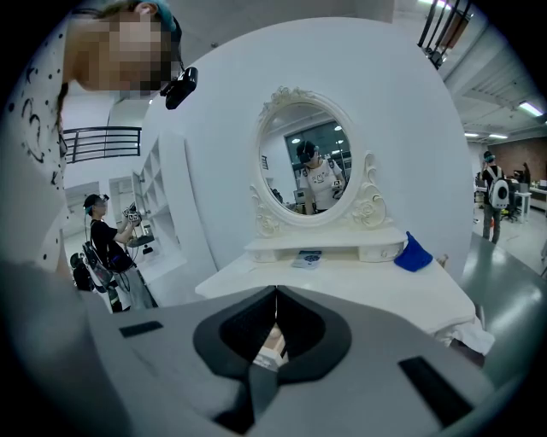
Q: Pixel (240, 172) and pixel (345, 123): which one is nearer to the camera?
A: pixel (345, 123)
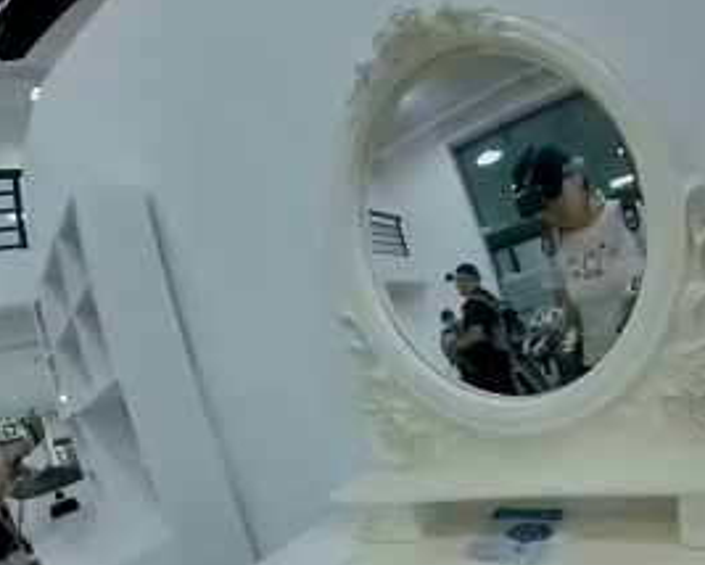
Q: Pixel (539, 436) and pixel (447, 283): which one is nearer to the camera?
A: pixel (539, 436)
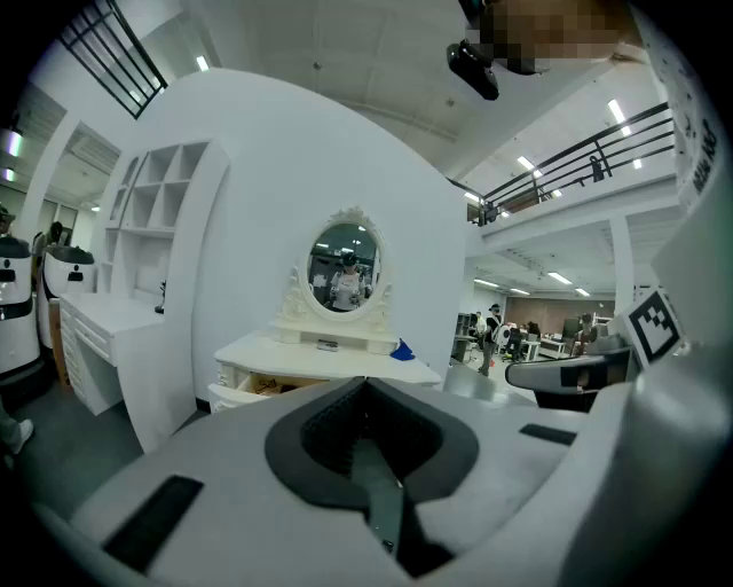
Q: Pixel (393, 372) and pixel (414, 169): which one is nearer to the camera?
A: pixel (393, 372)
